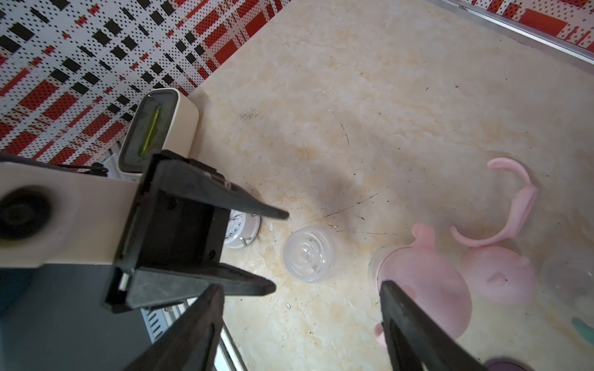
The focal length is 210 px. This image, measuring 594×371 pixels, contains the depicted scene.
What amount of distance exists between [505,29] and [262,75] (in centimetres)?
51.0

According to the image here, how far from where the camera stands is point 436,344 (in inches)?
2.43

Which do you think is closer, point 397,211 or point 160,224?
point 160,224

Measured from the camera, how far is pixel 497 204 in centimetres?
31.8

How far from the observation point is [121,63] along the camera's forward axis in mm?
469

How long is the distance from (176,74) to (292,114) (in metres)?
0.36

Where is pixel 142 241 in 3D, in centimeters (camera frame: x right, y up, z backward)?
(-9.5, -3.3, -12.5)

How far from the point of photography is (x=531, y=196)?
0.876 feet

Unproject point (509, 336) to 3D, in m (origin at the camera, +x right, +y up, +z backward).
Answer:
(0.269, -0.185, -0.266)

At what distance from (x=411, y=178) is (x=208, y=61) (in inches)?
23.35

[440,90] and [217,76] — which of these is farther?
[217,76]

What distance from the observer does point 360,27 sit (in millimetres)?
482

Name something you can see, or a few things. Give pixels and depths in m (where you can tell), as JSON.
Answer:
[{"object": "pink handled ring", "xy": [514, 205]}, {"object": "pink dome cap", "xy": [424, 286], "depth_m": 0.155}, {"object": "clear bottle", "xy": [308, 253]}]

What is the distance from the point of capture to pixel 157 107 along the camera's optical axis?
1.514ft

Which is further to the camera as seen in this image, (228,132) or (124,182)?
(228,132)

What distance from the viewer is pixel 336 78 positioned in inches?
17.90

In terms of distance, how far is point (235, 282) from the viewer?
123 mm

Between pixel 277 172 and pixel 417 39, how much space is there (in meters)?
0.40
